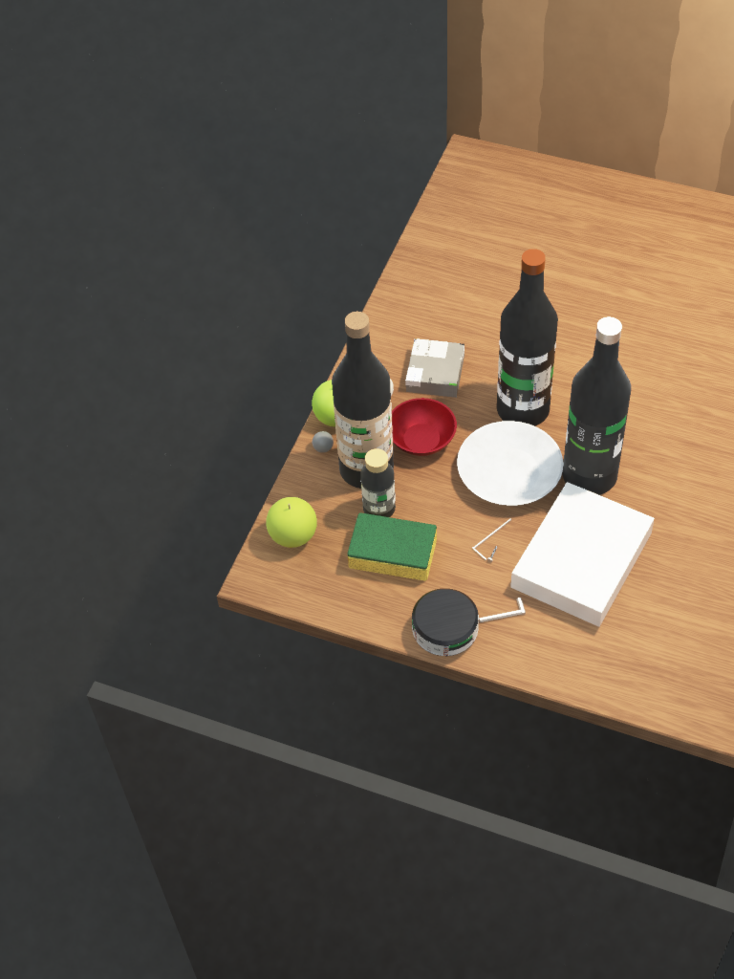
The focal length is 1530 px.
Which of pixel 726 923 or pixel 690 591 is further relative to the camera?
pixel 690 591

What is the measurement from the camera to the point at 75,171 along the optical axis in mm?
3904

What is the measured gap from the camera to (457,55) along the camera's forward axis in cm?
240.0

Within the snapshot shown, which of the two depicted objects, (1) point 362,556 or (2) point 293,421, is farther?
(2) point 293,421

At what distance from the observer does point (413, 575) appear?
2.01 meters

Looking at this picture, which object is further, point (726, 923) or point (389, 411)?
point (389, 411)

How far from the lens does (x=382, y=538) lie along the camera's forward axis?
201.5cm

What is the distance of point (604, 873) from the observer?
1.57 metres

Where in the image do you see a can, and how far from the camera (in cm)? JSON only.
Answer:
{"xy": [444, 621], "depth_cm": 193.5}

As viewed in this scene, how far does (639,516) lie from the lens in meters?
2.02

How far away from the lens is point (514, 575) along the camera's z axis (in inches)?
77.71

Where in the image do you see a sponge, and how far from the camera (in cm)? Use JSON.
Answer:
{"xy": [392, 546], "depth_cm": 200.7}

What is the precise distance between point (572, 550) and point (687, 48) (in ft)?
2.60

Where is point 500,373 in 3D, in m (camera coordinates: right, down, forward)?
(0.184, -0.160, 2.102)

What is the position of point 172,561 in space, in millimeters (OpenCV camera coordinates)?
(-406, 150, 3184)

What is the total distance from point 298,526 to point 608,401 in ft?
1.42

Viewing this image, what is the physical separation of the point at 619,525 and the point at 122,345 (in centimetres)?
182.0

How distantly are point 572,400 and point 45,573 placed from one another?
155.8 cm

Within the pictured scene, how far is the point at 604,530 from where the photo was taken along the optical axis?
2.01 m
